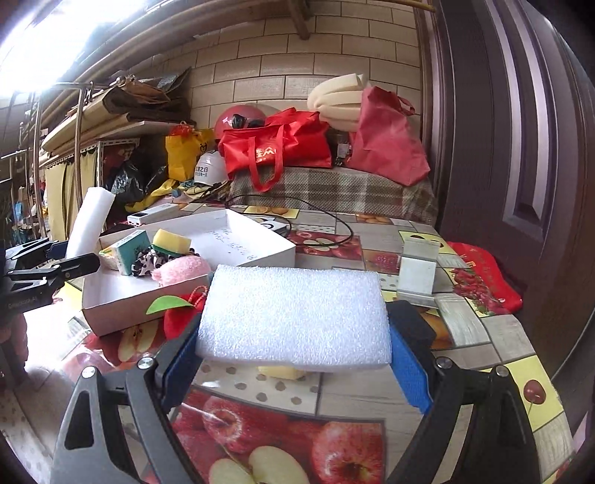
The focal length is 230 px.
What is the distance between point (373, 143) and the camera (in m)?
0.645

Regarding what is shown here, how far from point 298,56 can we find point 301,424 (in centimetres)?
130.8

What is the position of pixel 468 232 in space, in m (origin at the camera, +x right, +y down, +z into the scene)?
(0.620, -0.073, 0.648)

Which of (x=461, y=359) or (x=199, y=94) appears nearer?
(x=461, y=359)

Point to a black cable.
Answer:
(352, 233)

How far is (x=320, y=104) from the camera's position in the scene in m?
0.716

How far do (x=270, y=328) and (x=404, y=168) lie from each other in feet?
2.247

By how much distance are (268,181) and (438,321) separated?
647mm

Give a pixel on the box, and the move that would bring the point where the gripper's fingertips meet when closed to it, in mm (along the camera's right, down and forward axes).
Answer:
(257,246), offset (-69, -48, 281)

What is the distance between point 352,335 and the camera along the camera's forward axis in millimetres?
97

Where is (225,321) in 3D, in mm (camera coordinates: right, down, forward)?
(-32, 32, 100)

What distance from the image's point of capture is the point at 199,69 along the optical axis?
918 millimetres

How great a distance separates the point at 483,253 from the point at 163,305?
0.838 m

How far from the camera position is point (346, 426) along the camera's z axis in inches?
5.26

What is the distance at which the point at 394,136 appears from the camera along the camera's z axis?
0.619 metres

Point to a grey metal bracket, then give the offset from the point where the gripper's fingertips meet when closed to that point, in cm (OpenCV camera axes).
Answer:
(418, 272), offset (18.0, -0.8, 17.0)

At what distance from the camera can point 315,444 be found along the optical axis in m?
0.120

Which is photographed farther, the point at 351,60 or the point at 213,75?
the point at 213,75

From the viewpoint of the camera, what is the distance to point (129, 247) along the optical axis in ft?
0.975

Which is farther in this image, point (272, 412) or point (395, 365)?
point (272, 412)

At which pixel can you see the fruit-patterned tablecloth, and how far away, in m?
(335,447), 0.117 m
